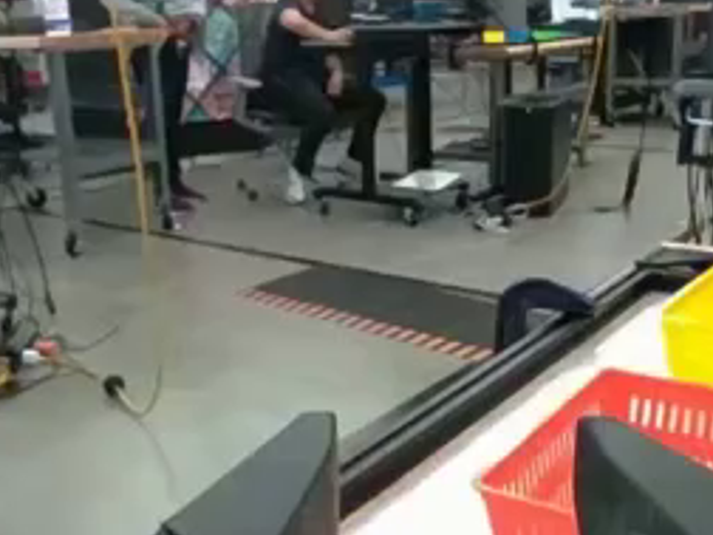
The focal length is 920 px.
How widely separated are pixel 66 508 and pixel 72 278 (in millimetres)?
1925

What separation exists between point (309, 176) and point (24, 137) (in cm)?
143.2

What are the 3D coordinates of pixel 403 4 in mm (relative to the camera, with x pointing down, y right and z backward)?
(-1324, 237, -4657)

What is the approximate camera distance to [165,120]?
180.01 inches

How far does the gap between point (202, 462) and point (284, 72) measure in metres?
2.639

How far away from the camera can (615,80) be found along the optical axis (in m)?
5.811

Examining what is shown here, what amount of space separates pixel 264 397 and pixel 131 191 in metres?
2.604

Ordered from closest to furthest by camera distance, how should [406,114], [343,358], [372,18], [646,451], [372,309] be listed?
[646,451], [343,358], [372,309], [372,18], [406,114]

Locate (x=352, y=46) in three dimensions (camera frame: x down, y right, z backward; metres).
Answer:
(-1.071, -0.019, -4.496)

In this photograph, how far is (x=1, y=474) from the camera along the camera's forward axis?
231.1 centimetres

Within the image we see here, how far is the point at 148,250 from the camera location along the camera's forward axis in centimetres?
427.2

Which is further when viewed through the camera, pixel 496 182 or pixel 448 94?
pixel 448 94

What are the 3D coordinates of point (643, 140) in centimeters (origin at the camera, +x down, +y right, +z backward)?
(-80.9, 183.0, -582.3)

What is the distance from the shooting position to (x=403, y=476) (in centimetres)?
50.3

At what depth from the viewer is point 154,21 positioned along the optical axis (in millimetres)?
4248

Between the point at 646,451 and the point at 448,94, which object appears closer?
the point at 646,451

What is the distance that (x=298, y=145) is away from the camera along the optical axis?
4769 millimetres

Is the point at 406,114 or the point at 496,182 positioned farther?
the point at 406,114

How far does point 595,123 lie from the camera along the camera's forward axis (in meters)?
6.179

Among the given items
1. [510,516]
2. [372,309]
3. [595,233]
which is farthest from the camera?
[595,233]

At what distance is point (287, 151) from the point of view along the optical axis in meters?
4.911

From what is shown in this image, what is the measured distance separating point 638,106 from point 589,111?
1.488 feet

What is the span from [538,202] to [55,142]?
2.406 m
